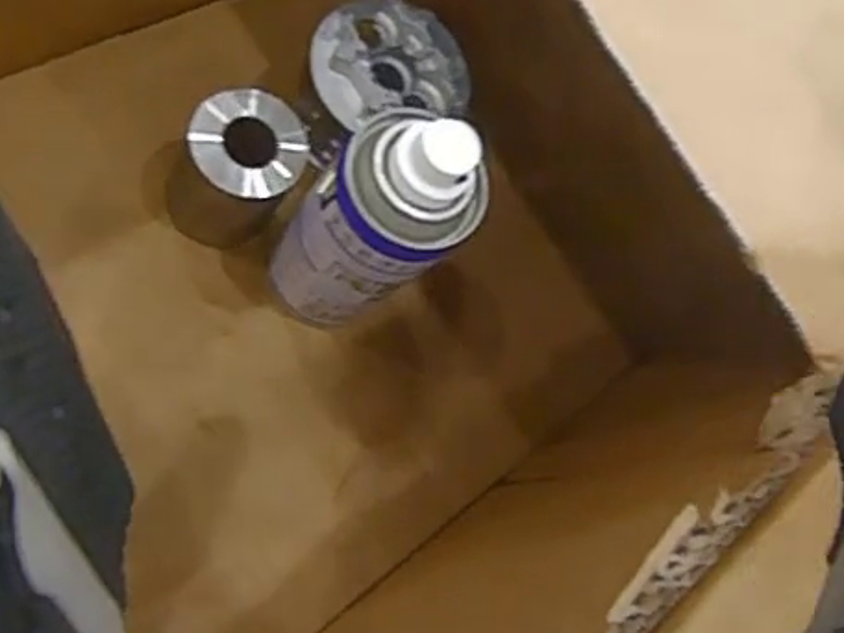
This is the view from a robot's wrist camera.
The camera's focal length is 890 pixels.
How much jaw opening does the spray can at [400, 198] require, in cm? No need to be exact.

4 cm

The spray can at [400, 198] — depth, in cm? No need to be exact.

24 cm

